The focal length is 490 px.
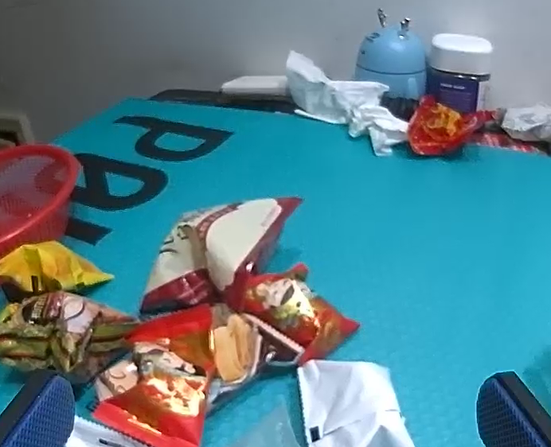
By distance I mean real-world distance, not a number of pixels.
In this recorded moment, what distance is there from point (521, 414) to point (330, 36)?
0.576 meters

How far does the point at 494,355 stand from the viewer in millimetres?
259

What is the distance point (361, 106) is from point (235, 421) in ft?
1.151

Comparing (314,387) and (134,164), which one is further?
(134,164)

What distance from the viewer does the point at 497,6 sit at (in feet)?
1.557

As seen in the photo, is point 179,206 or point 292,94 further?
point 292,94

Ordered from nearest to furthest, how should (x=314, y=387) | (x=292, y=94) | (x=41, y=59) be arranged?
(x=314, y=387) → (x=292, y=94) → (x=41, y=59)

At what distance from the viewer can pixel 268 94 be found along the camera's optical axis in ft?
1.975

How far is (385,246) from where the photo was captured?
35.9 centimetres

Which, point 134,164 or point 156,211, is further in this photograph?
point 134,164

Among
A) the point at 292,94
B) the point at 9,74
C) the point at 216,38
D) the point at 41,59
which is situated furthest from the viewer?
the point at 9,74

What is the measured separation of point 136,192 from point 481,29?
1.375 ft

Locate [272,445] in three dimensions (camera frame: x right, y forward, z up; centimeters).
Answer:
(-0.1, 19.4, -9.4)

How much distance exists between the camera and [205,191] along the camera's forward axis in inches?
17.55

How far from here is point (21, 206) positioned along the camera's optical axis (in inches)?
17.57

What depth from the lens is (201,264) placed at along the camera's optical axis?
12.52 inches

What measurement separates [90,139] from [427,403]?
0.494m

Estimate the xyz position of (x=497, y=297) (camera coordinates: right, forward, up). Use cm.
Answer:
(14.6, 29.7, -4.9)

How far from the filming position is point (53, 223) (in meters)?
0.355

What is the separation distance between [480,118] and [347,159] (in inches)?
5.33

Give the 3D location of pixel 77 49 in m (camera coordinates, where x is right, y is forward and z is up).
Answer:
(-0.357, 0.797, 0.315)

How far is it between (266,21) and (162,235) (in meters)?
0.365

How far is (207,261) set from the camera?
29.9 cm
